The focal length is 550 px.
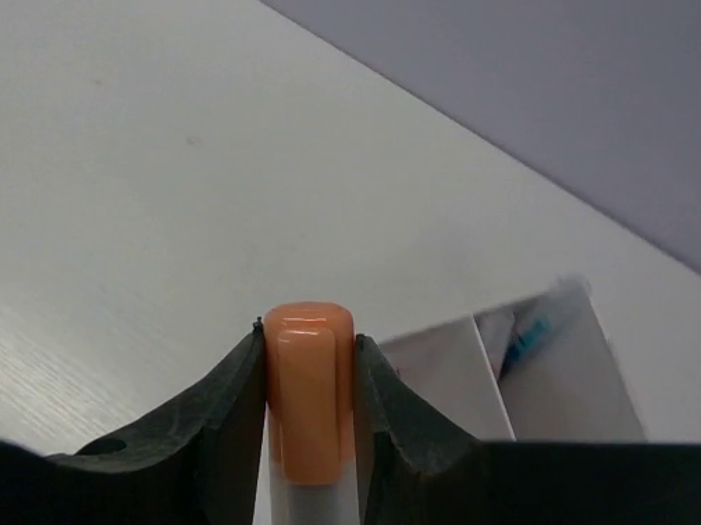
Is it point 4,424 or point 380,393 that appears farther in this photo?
point 4,424

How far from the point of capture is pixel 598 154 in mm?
414

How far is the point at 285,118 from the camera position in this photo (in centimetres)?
41.4

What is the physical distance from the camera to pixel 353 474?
14.0 cm

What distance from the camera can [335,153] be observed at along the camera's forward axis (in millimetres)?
412

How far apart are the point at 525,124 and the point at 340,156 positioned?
0.144m

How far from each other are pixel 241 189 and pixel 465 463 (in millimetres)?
361

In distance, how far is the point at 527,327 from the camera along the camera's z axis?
0.271 metres

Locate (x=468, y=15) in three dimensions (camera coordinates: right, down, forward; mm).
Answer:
(80, -169, 380)

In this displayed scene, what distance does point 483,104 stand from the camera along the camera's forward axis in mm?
430

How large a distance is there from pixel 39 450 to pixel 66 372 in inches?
1.73

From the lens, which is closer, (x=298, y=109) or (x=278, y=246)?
(x=278, y=246)

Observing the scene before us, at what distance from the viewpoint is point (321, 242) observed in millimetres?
379

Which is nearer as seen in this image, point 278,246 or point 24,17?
point 278,246

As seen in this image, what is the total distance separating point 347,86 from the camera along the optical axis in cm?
44.0

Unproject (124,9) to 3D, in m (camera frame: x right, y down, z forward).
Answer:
(-0.176, -0.198, 0.421)

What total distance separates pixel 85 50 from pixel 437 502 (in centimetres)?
44.4

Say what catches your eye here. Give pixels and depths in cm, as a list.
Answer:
- orange marker (310,393): 13.2 cm
